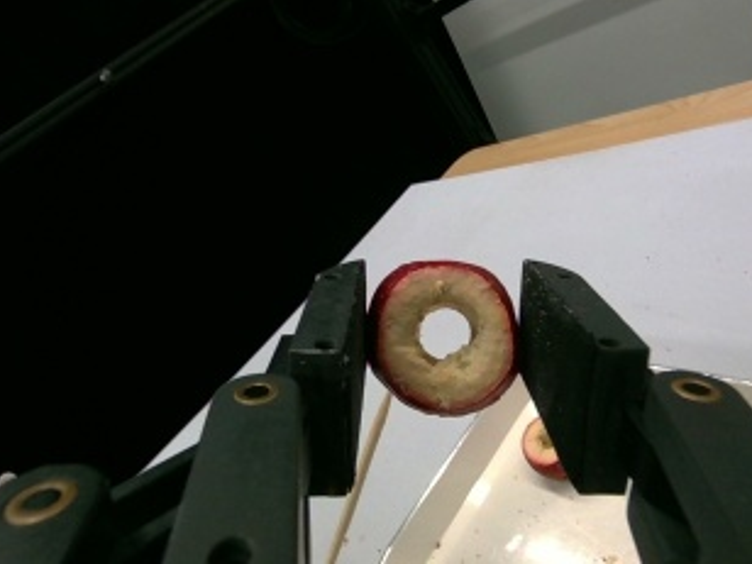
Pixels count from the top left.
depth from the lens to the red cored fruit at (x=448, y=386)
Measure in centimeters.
Depth: 8.2 centimeters.
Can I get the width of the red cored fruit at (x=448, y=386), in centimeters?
Around 2.4 centimeters, I'd say.
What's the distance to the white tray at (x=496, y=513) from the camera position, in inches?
9.3 inches from the camera.
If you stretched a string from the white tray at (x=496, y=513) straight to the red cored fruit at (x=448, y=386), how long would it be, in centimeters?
The distance is about 18.4 centimeters.
